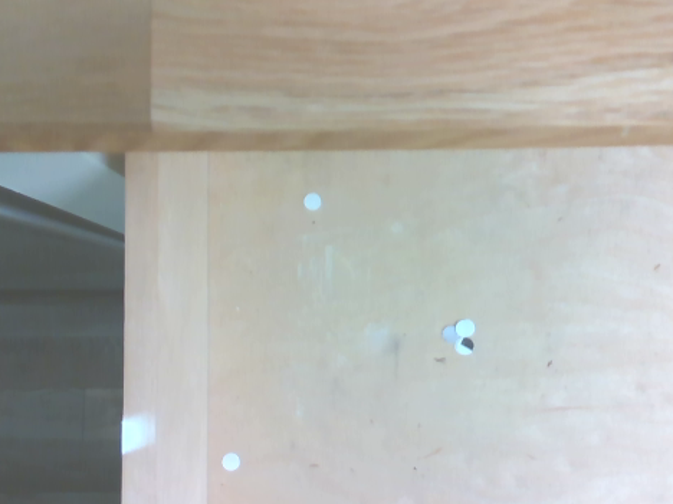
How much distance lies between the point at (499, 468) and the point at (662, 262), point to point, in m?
I get 0.122 m.
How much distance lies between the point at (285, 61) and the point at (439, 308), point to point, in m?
I get 0.203 m.
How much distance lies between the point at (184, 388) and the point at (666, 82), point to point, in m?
I get 0.254 m.
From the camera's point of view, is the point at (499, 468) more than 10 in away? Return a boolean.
true
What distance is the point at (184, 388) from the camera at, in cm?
Roughly 39.5 cm from the viewpoint.
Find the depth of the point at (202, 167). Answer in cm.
Roughly 41.1 cm.
